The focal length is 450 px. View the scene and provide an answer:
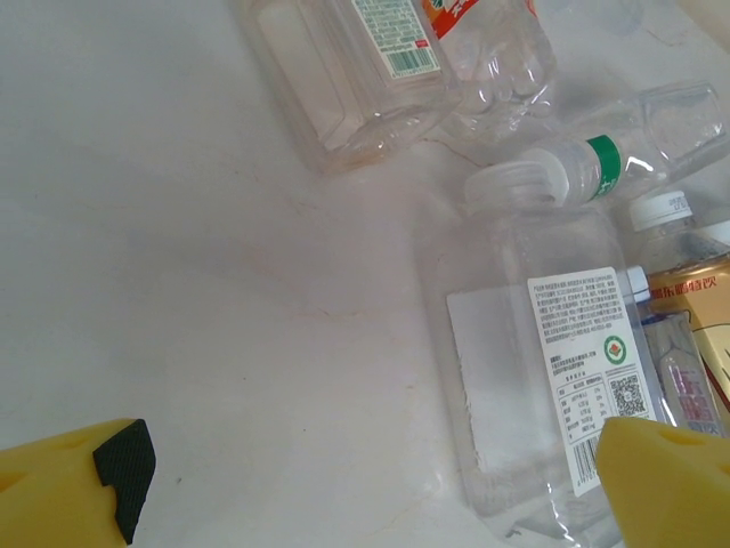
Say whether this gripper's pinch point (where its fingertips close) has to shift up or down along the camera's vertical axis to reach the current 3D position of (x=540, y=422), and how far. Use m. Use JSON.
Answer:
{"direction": "down", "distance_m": 0.022}

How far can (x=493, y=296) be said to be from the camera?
18.4cm

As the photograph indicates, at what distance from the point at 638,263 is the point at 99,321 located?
0.942 ft

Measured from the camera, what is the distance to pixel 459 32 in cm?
21.5

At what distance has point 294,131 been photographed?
20.3 centimetres

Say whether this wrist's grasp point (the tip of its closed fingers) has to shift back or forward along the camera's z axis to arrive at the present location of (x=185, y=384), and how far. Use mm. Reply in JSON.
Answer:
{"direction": "forward", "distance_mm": 67}

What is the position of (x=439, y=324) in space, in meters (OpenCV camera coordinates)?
(0.036, 0.025, 0.218)

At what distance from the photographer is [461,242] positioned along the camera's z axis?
235 mm

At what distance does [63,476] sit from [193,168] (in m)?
0.133

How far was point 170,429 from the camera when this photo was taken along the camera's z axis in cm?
15.5

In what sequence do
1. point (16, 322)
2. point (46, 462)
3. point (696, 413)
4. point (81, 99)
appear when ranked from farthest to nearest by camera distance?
point (696, 413) → point (81, 99) → point (16, 322) → point (46, 462)

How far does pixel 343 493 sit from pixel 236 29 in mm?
205

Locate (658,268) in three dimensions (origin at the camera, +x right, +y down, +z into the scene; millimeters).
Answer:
(171, -3, 259)

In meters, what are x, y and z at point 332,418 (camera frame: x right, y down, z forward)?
(-0.014, 0.059, 0.183)

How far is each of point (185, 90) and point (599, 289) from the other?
0.198m

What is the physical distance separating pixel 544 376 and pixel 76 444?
0.154m

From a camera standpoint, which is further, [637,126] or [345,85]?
[637,126]

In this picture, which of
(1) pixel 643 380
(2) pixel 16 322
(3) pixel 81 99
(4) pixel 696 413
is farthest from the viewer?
(4) pixel 696 413

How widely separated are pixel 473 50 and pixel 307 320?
14.7cm

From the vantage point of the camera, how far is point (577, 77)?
319 mm

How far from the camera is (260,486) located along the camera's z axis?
165 millimetres

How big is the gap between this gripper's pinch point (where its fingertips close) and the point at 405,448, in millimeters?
111

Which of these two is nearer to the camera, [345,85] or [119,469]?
[119,469]

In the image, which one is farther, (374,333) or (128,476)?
(374,333)

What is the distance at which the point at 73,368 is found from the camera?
0.146m

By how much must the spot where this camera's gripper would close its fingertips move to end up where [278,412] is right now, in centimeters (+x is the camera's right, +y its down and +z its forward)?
(-3.5, 1.9, 8.0)

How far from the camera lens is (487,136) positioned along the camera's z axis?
250 millimetres
